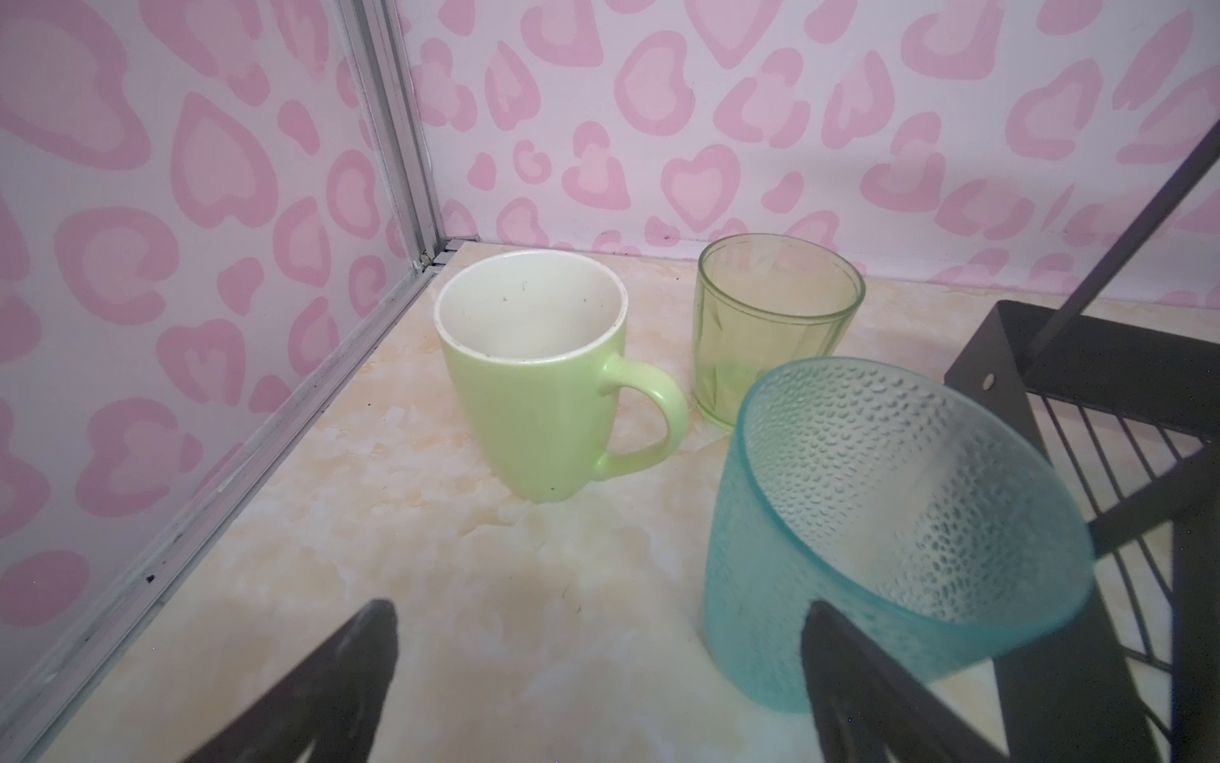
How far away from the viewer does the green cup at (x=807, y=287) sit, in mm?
Approx. 258 millimeters
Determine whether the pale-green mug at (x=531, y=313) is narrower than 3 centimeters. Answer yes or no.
No
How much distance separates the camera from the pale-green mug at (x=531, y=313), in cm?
Approx. 22.9 centimeters
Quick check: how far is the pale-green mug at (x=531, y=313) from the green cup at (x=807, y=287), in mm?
Approx. 167 millimeters
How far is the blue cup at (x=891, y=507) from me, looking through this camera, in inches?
Approx. 6.1 inches
